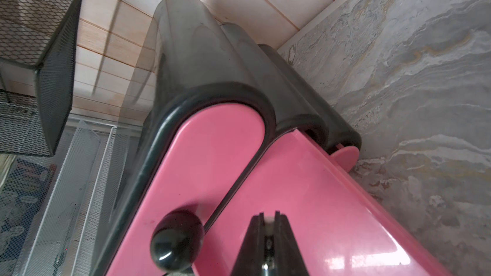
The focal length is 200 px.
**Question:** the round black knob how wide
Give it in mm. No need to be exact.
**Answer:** About 29 mm.

